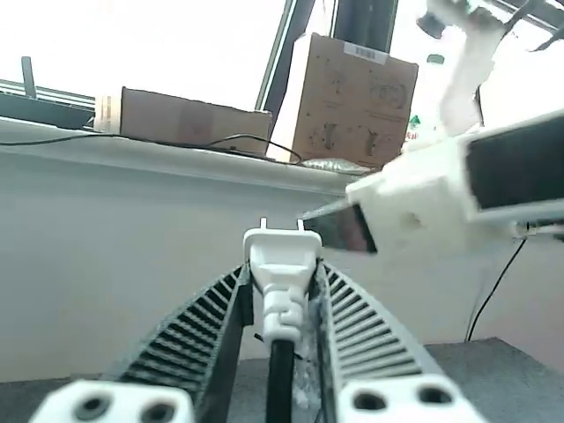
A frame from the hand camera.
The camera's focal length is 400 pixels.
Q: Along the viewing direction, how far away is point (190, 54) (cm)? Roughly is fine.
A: 102 centimetres.
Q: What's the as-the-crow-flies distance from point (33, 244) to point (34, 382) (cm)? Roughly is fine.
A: 15 centimetres.
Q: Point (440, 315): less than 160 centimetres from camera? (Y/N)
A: Y.
